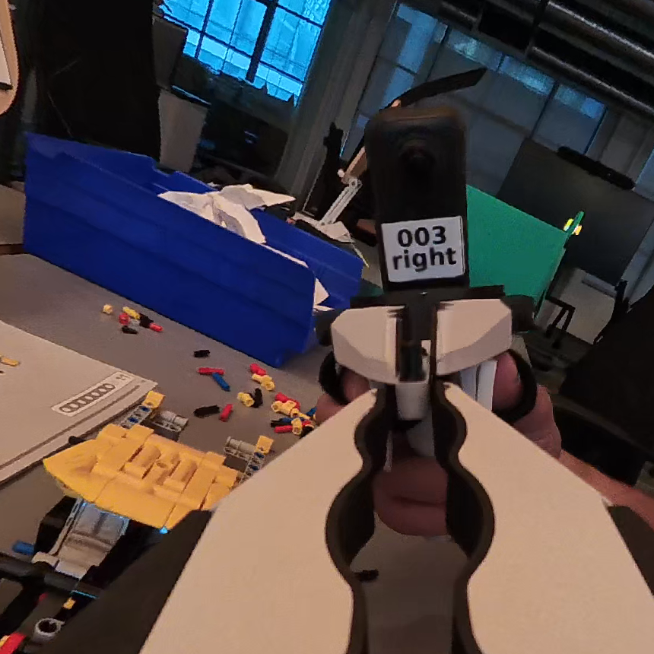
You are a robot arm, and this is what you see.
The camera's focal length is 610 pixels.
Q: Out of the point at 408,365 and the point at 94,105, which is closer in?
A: point at 408,365
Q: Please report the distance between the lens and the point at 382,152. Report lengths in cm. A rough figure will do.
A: 30
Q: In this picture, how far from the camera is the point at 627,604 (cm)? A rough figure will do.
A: 7
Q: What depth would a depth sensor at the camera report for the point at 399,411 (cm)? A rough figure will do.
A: 15
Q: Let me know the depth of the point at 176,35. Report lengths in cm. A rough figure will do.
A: 374
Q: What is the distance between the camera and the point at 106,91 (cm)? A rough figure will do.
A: 156
